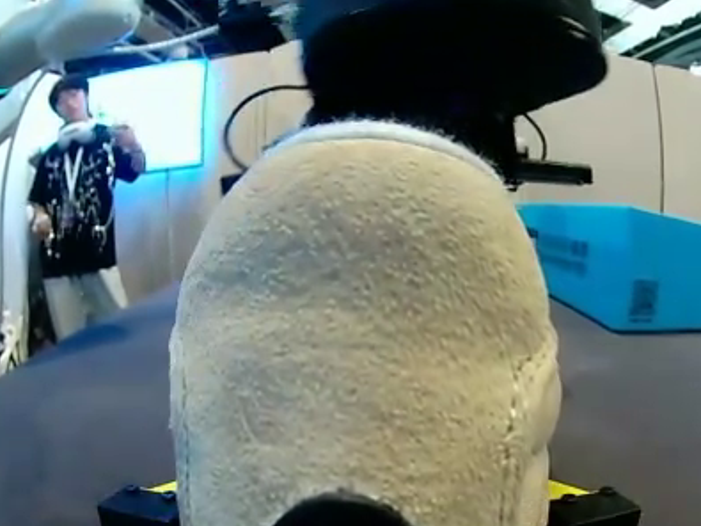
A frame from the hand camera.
Prompt: what is distance of the surface at (275, 468) to the camera
Give it in inches. Return JSON.
Response: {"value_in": 2.0}

Prompt: Is the gap between the camera and the surface at (132, 116) smaller than 30 inches? Return JSON.
Response: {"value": false}

Prompt: the depth at the surface at (483, 180)? Give it in inches. Return JSON.
Response: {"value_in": 2.5}

Prompt: Quick one: depth of the surface at (203, 310)? Give it in inches. Return JSON.
Response: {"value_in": 2.5}

Prompt: Depth reading at the surface at (187, 173)? Give it in inches. Return JSON.
Response: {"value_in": 76.4}

